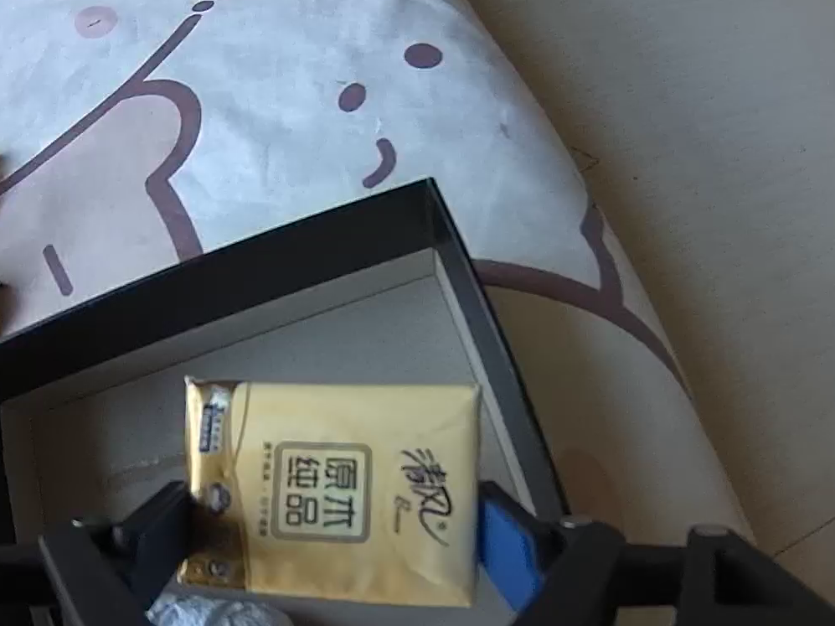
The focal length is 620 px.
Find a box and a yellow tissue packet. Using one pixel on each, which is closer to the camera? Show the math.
Box: pixel (61, 421), depth ≈ 24.9 cm
Yellow tissue packet: pixel (345, 493), depth ≈ 12.4 cm
Comparison: 12.4 < 24.9
Closer: yellow tissue packet
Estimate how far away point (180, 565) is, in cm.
11.9
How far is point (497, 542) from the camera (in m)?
0.11
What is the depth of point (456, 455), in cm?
12.4
